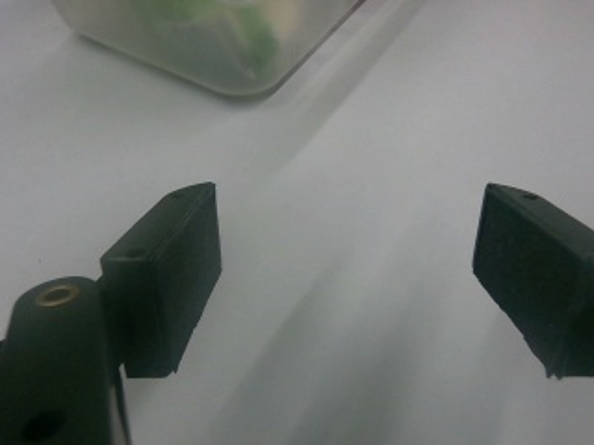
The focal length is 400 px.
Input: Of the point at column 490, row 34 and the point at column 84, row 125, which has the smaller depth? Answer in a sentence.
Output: In the comparison between the point at column 490, row 34 and the point at column 84, row 125, the closer to the camera is the point at column 84, row 125.
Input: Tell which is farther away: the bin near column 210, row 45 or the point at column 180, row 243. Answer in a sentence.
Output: For the bin near column 210, row 45 versus the point at column 180, row 243, the deeper object is the bin near column 210, row 45.
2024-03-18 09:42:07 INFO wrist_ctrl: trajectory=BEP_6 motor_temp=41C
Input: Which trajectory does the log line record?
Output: The log line records trajectory BEP_6.
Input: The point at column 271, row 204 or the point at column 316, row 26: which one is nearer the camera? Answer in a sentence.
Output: Of the point at column 271, row 204 and the point at column 316, row 26, the one in front from the camera's view is the point at column 271, row 204.
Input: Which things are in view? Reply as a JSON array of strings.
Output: ["dark gripper jaws", "translucent container", "white surface"]
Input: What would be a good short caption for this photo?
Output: A robot gripper's open jaws hover over a plain white surface.
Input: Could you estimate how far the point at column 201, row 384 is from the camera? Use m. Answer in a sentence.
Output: The estimated depth of the point at column 201, row 384 from the camera is 0.121 m.
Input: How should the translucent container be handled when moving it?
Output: Grip it gently and keep it level so that whatever is inside doesn't shift or spill.
